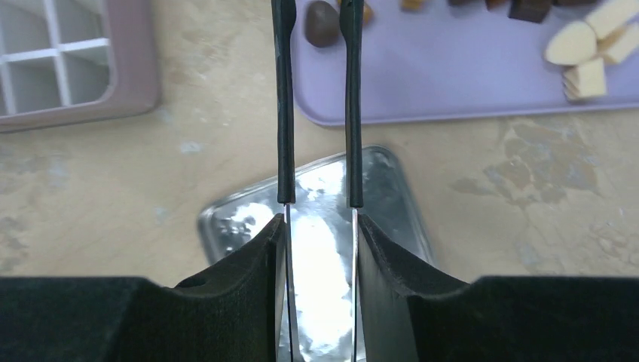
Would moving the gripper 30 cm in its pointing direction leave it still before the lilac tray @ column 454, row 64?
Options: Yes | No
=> No
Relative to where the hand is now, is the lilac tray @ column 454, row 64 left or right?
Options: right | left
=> right
